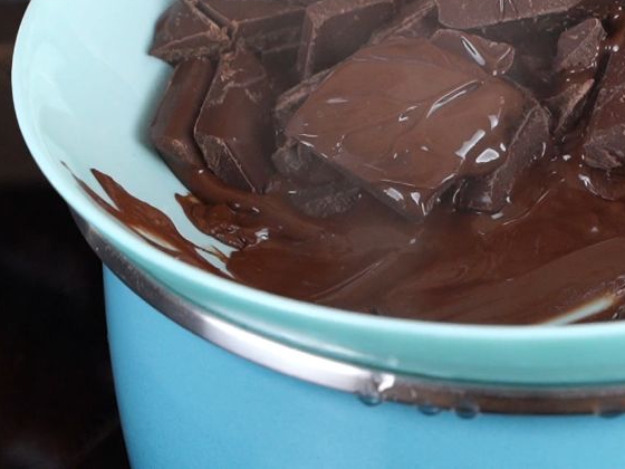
[request] The stainless steel pot rim @ (539,398) is how far from the chocolate shard @ (410,122)?
A) 303 millimeters
B) 76 millimeters
C) 191 millimeters
D) 120 millimeters
[reply] B) 76 millimeters
[request] Tell me the distance between the camera and the stainless steel pot rim.
A) 347 millimeters
B) 652 millimeters
[reply] A) 347 millimeters
[request] What is the distance between the camera and the chocolate shard @ (410,122)?
A) 206 millimeters
B) 403 millimeters
C) 788 millimeters
D) 105 millimeters
[reply] B) 403 millimeters
[request] Compute the norm of the vector from the spot at pixel (196,361) to the spot at pixel (262,202).
A) 47 millimeters
B) 94 millimeters
[reply] A) 47 millimeters
[request] At what distance from the camera does the spot at pixel (262,202) appear?
A) 238 millimeters
B) 410 millimeters
[reply] B) 410 millimeters
[request] Distance from the spot at pixel (221,361) to the spot at pixel (351,226)?
A) 106 millimeters
B) 47 millimeters
C) 71 millimeters
[reply] B) 47 millimeters
